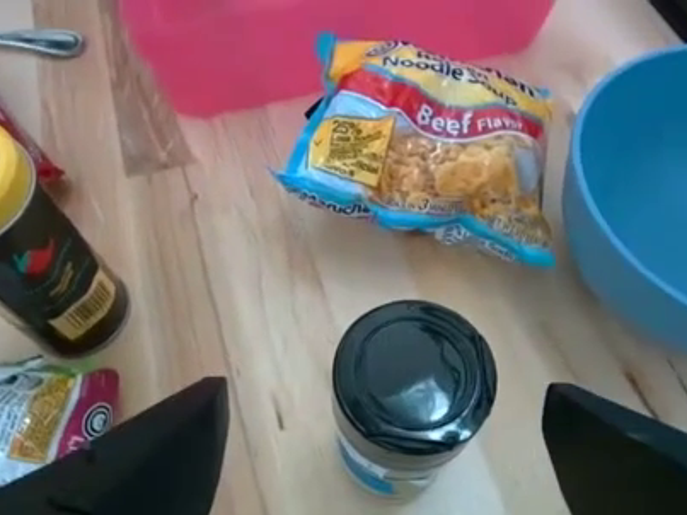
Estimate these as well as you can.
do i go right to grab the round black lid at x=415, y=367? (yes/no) Yes.
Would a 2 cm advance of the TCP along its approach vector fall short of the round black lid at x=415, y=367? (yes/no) Yes.
